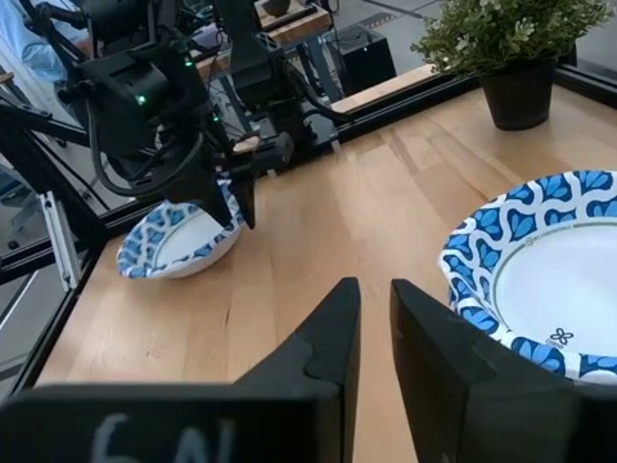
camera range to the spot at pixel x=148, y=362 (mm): 417
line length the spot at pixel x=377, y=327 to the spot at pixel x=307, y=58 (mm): 1882
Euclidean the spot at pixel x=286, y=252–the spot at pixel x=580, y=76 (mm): 431
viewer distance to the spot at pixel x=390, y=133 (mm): 612
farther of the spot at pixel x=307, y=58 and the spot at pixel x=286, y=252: spot at pixel x=307, y=58
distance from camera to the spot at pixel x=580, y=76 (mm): 497
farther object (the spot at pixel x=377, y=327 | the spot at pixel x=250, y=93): spot at pixel x=250, y=93
